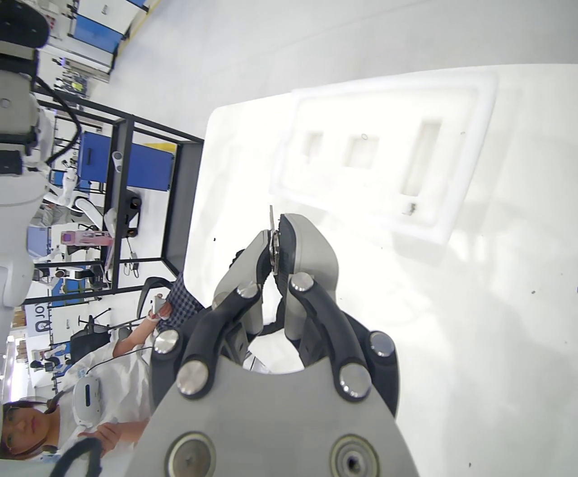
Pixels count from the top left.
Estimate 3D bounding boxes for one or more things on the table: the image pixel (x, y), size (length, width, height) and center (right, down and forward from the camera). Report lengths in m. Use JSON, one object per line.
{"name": "white foam tray", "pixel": [400, 154], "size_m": [0.303, 0.212, 0.038], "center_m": [0.113, -0.139, 0.334]}

